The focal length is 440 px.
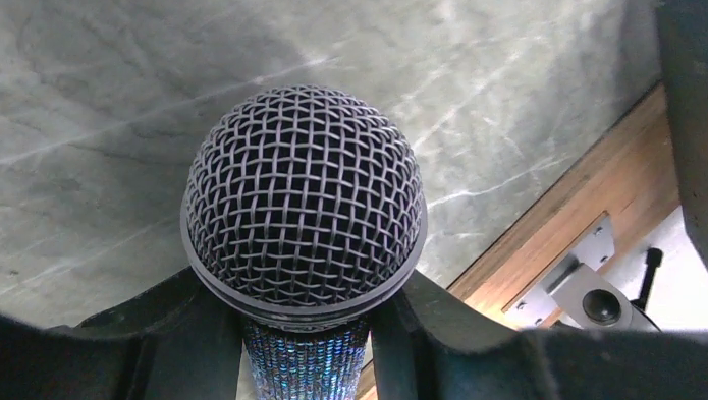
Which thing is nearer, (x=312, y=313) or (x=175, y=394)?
(x=175, y=394)

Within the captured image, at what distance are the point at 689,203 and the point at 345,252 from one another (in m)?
0.39

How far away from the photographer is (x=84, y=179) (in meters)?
0.11

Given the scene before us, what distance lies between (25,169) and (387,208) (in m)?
0.09

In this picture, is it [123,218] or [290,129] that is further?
[123,218]

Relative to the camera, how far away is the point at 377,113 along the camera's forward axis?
10.1 cm

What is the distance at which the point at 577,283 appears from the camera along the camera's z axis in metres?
0.33

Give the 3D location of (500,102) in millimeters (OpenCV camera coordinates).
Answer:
(62, -41, 188)

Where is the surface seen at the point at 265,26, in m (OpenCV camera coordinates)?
(-0.023, -0.044, 0.110)

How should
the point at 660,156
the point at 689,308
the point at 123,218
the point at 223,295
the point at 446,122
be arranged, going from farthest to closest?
the point at 689,308, the point at 660,156, the point at 446,122, the point at 123,218, the point at 223,295

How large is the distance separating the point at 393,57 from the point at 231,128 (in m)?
0.07

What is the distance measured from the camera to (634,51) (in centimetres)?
22.5

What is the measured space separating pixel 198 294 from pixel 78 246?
5.4 centimetres

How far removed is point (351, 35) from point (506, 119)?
10.1cm

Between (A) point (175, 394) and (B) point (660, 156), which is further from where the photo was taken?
(B) point (660, 156)

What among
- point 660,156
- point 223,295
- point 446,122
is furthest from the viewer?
point 660,156

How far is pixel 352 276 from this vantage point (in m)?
0.09

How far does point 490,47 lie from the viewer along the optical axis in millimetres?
163

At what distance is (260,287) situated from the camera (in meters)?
0.09

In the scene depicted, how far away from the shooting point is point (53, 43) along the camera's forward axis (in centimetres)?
8.7

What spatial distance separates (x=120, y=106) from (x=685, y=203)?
435 mm

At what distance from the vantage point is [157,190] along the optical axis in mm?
122

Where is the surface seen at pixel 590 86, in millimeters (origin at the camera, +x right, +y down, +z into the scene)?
(118, -57, 223)
